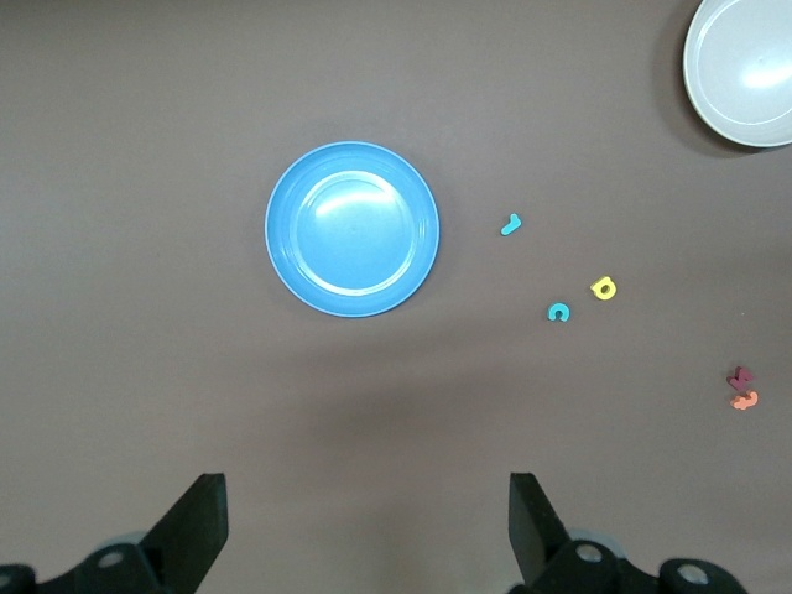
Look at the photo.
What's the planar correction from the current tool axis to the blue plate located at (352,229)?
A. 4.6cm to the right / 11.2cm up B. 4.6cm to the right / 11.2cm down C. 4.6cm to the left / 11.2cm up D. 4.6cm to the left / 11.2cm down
C.
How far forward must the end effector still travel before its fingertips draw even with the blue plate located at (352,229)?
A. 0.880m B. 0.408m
B.
